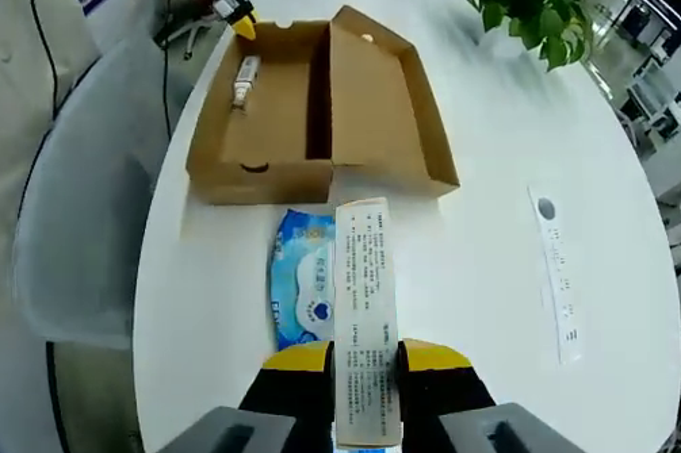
Which direction should the long flat packet at (x=367, y=315) be pushed, away from the camera or toward the camera, so it ends up the same distance from the lens as the blue wipes pack?
away from the camera
For a time-of-flight sensor at the lens, would the blue wipes pack or the long flat packet at (x=367, y=315) return its echo earlier? Answer the blue wipes pack or the long flat packet at (x=367, y=315).
the long flat packet
